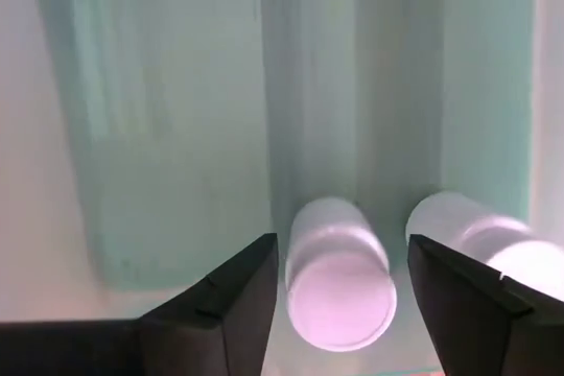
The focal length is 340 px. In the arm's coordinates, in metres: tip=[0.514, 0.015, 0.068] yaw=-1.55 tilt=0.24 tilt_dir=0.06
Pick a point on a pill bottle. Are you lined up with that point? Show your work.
Pill bottle: at (339, 273)
Where the gripper would land: (349, 244)
Offset right in the picture ≈ -0.004 m
Offset up in the picture ≈ -0.003 m
Picture right, in the arm's axes = (cos(yaw), sin(yaw)) = (cos(-1.55), sin(-1.55)) = (0.021, -1.000)
Picture up, in the arm's axes = (-sin(yaw), cos(yaw)) = (1.000, 0.021)
Move = offset right × picture right + offset up × picture up = -0.004 × (0.021, -1.000) + (-0.003) × (1.000, 0.021) = (-0.003, 0.004) m
New position = tip + move = (0.514, 0.015) + (-0.003, 0.004) = (0.511, 0.019) m
Length of the move = √((-0.003)² + 0.004²) = 0.005 m
Lined up (within 0.02 m)? 0.005 < 0.02, so yes
